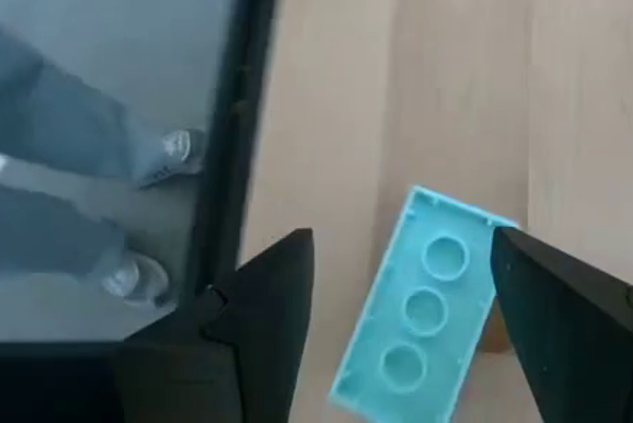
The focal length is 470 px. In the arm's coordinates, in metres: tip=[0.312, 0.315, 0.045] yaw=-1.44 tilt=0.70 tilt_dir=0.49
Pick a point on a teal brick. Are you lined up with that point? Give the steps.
Teal brick: pixel (415, 308)
Going straight down, the gripper lands at: (418, 256)
Offset right in the image ≈ -0.001 m
Offset up in the image ≈ -0.014 m
Image right, in the arm's axes = (cos(yaw), sin(yaw)) = (cos(-1.44), sin(-1.44)) = (0.130, -0.991)
Image up, in the arm's axes = (-sin(yaw), cos(yaw)) = (0.991, 0.130)
Move = offset right * image right + offset up * image up = -0.001 * (0.130, -0.991) + (-0.014) * (0.991, 0.130) = (-0.014, -0.001) m
New position = tip + move = (0.312, 0.315) + (-0.014, -0.001) = (0.298, 0.314) m
Length of the move = sqrt((-0.014)^2 + (-0.001)^2) = 0.014 m
Lined up (within 0.02 m)? 0.014 < 0.02, so yes
